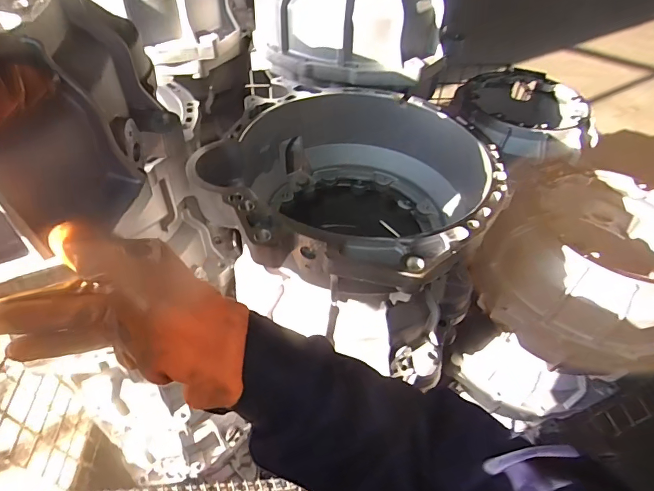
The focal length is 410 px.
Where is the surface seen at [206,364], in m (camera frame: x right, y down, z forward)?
(-0.073, 0.072, 0.244)

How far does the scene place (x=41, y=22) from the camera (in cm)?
25.3

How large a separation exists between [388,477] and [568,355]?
0.451 m

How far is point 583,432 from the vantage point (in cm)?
102.3

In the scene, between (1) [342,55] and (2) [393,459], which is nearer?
(2) [393,459]

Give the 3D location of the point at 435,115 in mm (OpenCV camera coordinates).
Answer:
(144, -174, 544)

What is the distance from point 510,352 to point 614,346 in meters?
0.197

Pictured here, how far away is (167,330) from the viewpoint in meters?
0.239

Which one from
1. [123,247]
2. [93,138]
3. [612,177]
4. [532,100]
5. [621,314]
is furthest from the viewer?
[532,100]

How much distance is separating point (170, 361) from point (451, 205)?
41.2cm

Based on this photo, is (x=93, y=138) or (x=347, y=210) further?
(x=347, y=210)

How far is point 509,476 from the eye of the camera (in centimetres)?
25.8

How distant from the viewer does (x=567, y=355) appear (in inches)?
24.14

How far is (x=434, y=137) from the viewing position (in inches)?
21.99

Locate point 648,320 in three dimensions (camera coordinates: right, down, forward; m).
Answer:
(0.427, 0.099, 0.545)

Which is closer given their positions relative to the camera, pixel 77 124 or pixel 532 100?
pixel 77 124

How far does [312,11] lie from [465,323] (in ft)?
1.979

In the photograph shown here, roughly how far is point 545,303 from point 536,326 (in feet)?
0.164

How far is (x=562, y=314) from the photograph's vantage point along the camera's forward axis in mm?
570

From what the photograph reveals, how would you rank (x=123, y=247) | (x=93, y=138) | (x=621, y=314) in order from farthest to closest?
(x=621, y=314) → (x=93, y=138) → (x=123, y=247)

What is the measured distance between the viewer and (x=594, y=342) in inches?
22.30

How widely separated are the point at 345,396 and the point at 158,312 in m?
0.137

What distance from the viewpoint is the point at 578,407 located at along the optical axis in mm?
774
